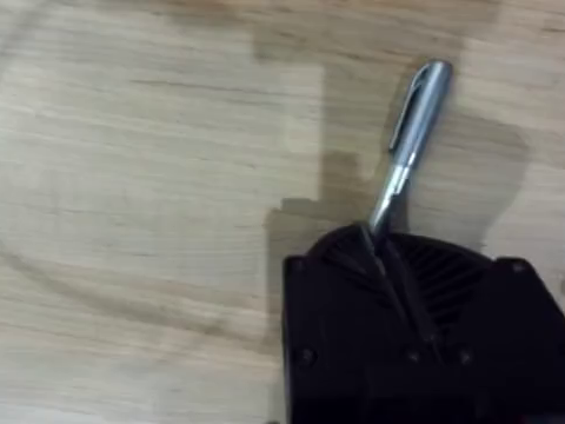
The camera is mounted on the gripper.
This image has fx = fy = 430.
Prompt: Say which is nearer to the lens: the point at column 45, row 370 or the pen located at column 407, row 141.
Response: the pen located at column 407, row 141

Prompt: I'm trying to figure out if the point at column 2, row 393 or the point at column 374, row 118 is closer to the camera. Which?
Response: the point at column 374, row 118

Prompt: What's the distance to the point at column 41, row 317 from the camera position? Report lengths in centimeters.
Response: 21.8 centimeters

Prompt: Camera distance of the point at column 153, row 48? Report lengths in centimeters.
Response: 18.5 centimeters

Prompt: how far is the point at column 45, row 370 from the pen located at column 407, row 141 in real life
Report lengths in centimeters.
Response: 21.9 centimeters

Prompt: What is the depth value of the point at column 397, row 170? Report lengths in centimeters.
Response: 19.6 centimeters

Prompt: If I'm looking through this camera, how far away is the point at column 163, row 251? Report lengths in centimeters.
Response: 21.0 centimeters

